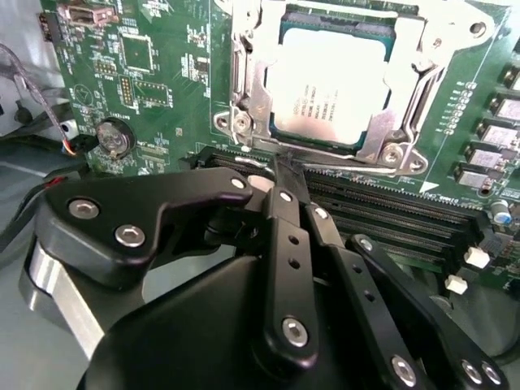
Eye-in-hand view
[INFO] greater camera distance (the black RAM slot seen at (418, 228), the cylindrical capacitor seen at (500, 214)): the black RAM slot
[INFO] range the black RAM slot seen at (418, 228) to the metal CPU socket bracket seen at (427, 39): 8.9 centimeters
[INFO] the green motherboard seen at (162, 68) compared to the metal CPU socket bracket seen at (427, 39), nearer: the metal CPU socket bracket
